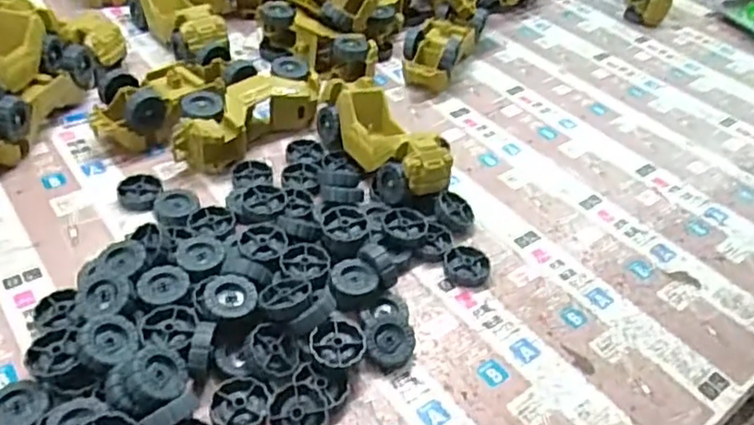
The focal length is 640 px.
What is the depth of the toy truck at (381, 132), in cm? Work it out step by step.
Edge pixels: (320, 92), (449, 179)
Real span: about 15.0 cm
Span in the image = sqrt((449 - 320)^2 + (179 - 92)^2) = 156 px
Distance = focal length * real span / span in the image = 640 * 15.0 / 156 = 61.5 cm
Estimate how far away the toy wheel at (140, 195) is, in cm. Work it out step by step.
Edge pixels: (116, 190), (163, 190)
Real span: about 4.2 cm
Span in the image = 163 - 116 = 47 px
Distance = focal length * real span / span in the image = 640 * 4.2 / 47 = 57.2 cm
